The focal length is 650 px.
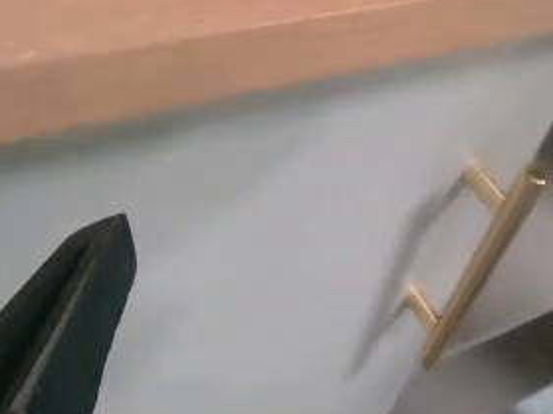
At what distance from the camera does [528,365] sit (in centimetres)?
83.7

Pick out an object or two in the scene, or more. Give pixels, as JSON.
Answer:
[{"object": "gold handle", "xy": [478, 266]}]

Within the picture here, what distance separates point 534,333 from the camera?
840 millimetres

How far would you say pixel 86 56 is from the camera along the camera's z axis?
5.75 inches

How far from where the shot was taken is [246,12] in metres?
0.168

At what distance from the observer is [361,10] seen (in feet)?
0.582
